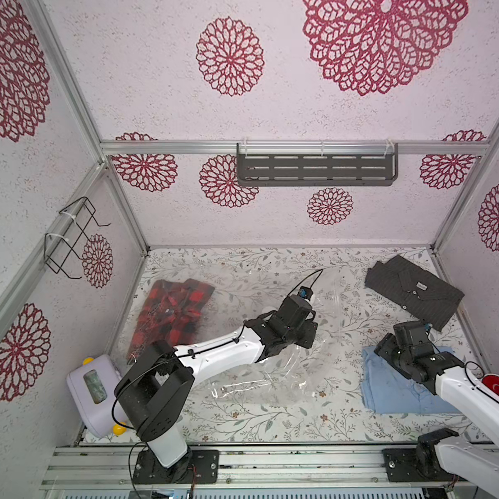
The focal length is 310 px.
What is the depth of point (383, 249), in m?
1.237
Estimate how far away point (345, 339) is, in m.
0.982
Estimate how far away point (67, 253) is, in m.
0.777
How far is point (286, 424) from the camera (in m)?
0.822
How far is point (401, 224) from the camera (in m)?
1.209
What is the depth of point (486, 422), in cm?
49.7
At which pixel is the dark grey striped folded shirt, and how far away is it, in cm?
(408, 285), 109.3 cm
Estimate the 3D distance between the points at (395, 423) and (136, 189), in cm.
108.6
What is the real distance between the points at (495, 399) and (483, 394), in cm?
1.7
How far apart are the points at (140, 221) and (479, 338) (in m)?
1.270
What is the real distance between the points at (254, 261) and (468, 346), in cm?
78.0
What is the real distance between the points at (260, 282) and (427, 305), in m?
0.576
